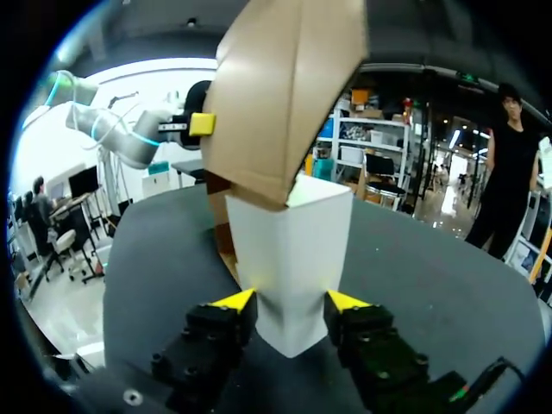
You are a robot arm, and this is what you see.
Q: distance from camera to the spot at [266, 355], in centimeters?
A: 12.8 centimeters.
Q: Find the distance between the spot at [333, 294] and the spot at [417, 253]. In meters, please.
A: 0.288 meters.
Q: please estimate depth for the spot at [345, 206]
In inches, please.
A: 3.7 inches.
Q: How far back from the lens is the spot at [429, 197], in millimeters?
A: 3314 millimeters.
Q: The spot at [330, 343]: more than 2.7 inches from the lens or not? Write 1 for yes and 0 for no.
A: 1
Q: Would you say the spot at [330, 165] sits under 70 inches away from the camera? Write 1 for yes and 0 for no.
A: 0
